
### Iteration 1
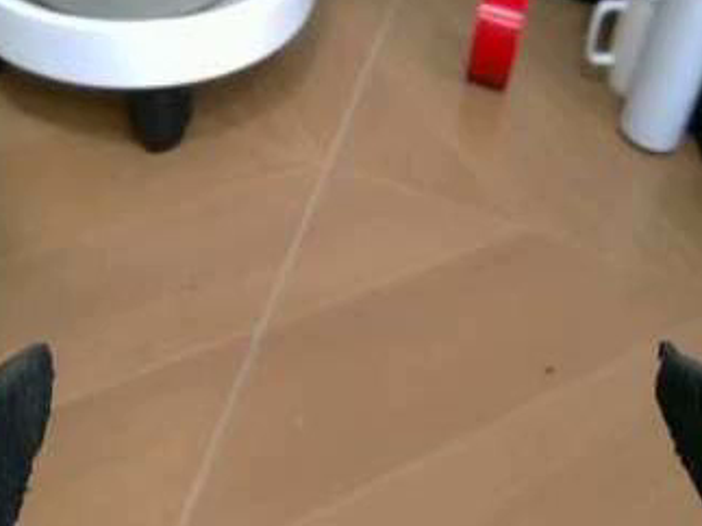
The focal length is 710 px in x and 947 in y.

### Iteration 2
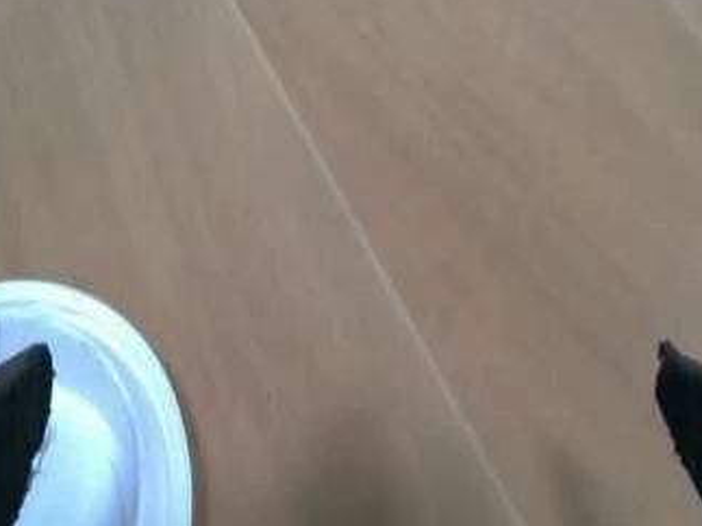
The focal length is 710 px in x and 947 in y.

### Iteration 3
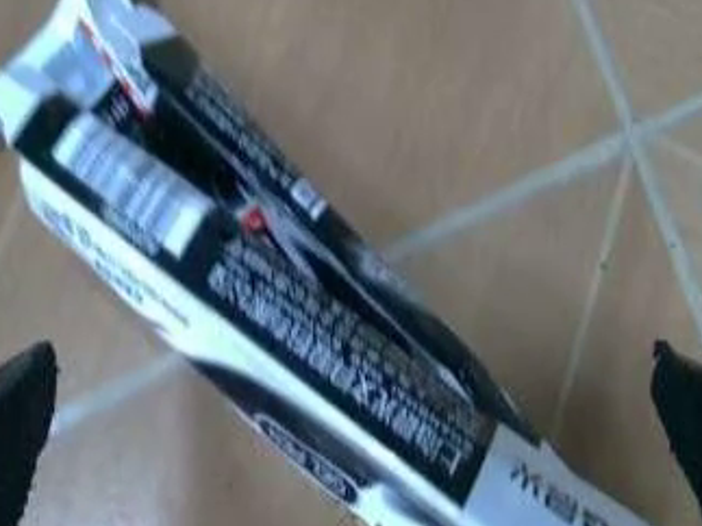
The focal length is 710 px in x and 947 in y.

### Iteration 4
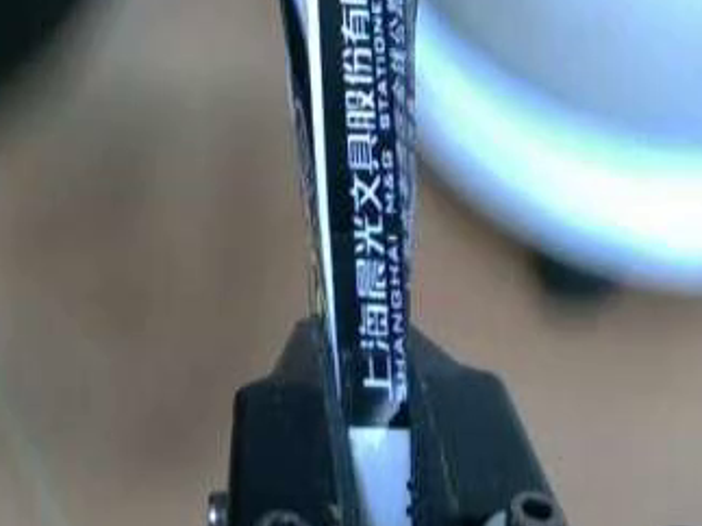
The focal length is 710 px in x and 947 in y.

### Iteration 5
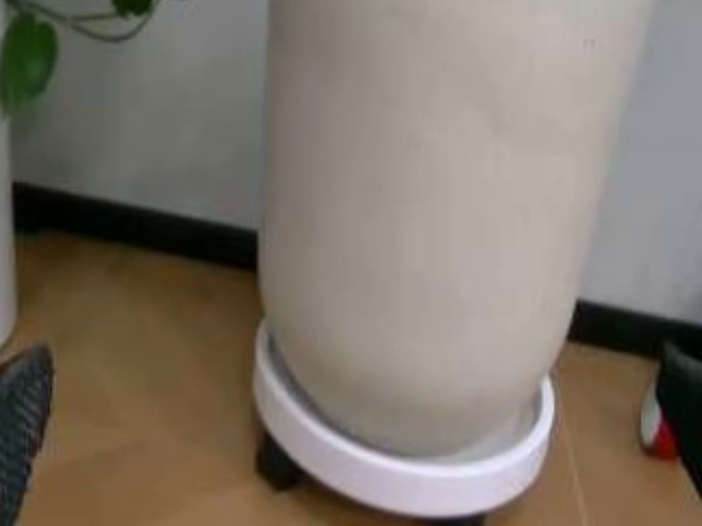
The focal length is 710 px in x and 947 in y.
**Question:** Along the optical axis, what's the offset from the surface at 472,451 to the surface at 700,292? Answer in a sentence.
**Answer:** I'd say 43.5 centimeters.

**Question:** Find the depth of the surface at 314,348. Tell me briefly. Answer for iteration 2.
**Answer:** About 21.0 centimeters from the camera.

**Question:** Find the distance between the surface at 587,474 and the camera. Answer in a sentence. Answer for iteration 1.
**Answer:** I'd say 54.2 centimeters.

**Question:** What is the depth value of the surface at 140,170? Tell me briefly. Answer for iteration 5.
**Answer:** Estimated at 129.4 centimeters.

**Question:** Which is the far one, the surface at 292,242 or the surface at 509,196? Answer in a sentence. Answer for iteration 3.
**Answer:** I think the surface at 509,196.

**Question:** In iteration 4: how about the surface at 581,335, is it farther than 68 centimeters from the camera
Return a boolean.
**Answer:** False

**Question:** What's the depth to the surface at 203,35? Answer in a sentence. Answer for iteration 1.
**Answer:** It's 66.9 centimeters away.

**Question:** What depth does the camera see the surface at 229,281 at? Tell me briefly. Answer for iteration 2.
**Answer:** Roughly 21.6 centimeters.

